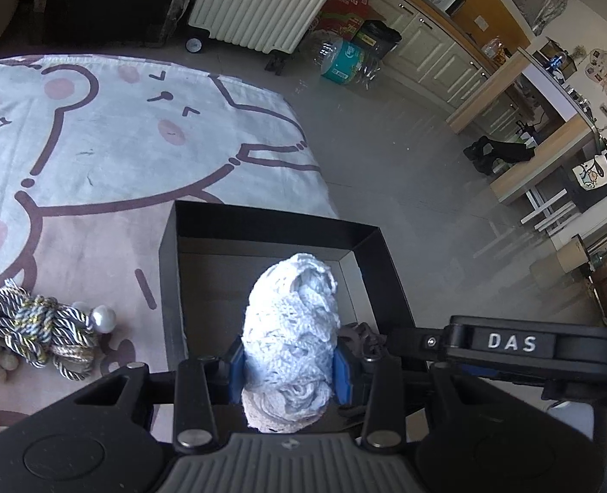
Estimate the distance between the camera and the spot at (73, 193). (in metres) 0.233
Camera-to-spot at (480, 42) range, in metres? 1.977
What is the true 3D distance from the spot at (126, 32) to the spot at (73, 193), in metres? 0.677
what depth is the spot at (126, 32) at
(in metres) 0.602
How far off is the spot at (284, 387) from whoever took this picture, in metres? 0.119
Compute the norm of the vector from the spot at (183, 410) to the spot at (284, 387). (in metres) 0.059
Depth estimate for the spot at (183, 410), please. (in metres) 0.067
